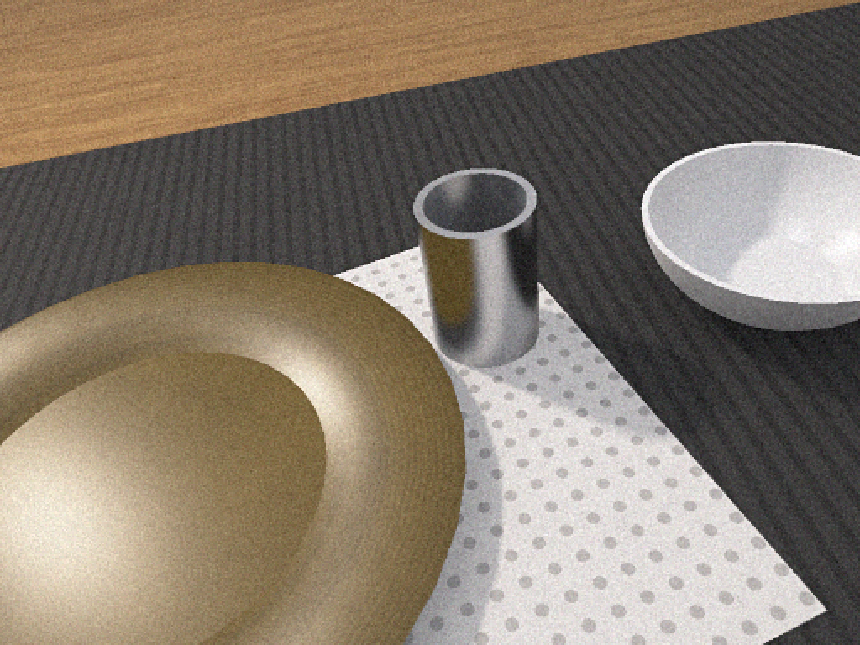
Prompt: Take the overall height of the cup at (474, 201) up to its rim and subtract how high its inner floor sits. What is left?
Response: 7 cm.

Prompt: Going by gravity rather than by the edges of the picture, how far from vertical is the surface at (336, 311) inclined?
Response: 83 degrees.

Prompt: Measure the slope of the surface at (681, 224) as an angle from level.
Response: 50 degrees.

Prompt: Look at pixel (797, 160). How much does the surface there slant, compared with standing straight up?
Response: 16 degrees.

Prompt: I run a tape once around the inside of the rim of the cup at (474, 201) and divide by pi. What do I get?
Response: 4 cm.

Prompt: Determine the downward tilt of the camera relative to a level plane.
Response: 42 degrees.

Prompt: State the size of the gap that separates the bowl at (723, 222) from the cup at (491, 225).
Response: 5 cm.

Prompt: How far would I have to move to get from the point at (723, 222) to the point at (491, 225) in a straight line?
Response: 13 cm.

